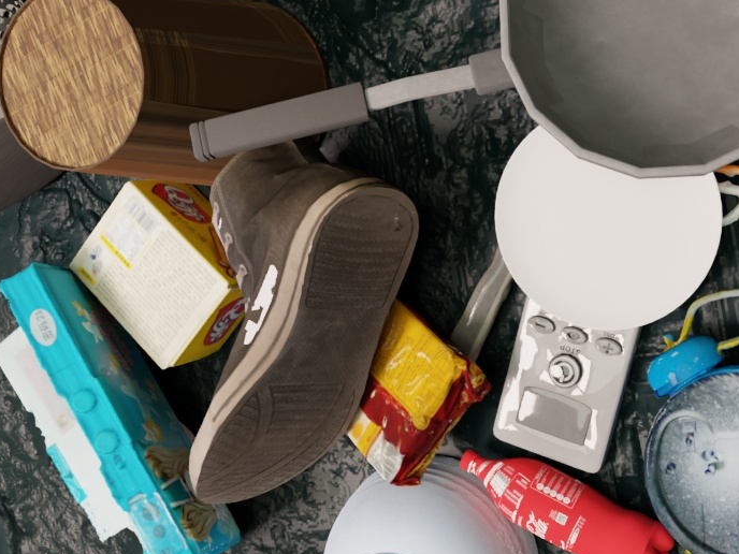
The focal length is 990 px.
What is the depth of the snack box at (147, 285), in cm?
68.4
